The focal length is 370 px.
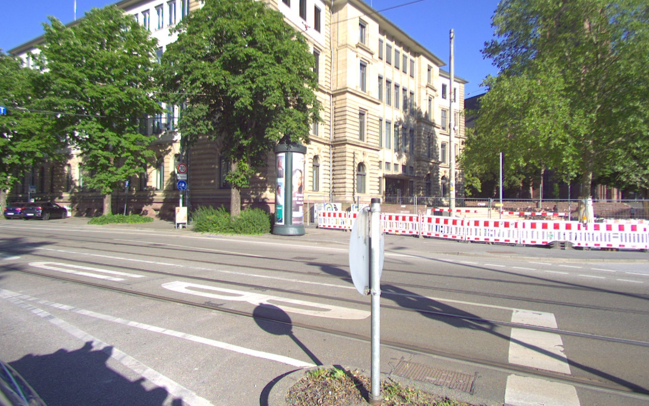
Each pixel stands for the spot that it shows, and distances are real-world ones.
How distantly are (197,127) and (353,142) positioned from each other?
56.1 ft

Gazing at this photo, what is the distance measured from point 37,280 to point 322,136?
89.8 ft

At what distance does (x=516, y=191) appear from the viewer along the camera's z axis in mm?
71673

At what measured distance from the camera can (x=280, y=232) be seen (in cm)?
1805

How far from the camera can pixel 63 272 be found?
7.90 meters

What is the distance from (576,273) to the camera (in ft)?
29.5

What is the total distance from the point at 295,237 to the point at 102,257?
928 centimetres

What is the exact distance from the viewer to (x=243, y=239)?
58.1 ft

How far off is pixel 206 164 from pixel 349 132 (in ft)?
41.5

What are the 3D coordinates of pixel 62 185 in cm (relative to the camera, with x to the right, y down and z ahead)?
(-2779, -176, 3847)

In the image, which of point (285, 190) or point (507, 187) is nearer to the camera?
point (285, 190)

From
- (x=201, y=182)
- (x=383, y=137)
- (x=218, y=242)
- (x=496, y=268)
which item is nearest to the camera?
(x=496, y=268)

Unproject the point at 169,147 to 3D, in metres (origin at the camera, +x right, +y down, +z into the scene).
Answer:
(-12.99, -4.50, 30.66)

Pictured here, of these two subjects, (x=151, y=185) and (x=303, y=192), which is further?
(x=151, y=185)

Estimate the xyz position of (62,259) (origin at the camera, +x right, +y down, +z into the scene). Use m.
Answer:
(-7.00, 1.46, 9.73)

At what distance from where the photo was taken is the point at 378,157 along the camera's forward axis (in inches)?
1448

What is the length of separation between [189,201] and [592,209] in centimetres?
3032

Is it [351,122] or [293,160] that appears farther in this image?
[351,122]

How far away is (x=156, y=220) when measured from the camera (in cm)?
3081

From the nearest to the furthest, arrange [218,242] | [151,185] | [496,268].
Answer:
[496,268] < [218,242] < [151,185]

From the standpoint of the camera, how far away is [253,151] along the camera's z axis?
61.4 feet

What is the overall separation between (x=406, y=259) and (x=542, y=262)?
4.04m

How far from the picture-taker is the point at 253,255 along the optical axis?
10.8 m
